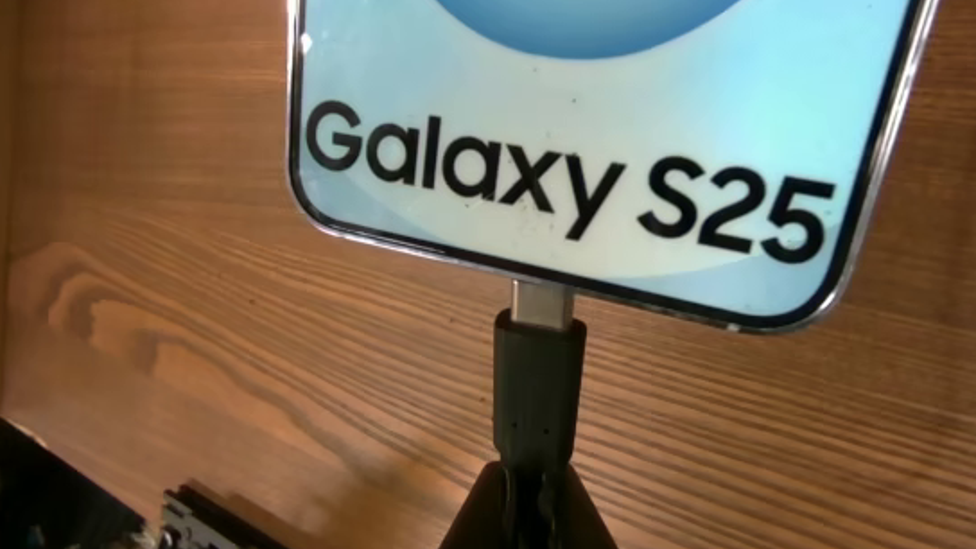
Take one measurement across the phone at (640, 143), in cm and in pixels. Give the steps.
Real span: about 7.2 cm
Opposite edges: (289, 143), (892, 143)
Apparent span = 892 - 289 = 603 px
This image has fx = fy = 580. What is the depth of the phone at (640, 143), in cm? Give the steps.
Distance from the camera = focal length * real span / apparent span = 580 * 7.2 / 603 = 6.9 cm
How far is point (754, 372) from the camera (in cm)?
28.1
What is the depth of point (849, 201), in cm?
5.9
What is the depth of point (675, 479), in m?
0.30
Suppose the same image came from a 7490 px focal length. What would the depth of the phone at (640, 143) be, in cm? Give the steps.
Distance from the camera = focal length * real span / apparent span = 7490 * 7.2 / 603 = 89.4 cm
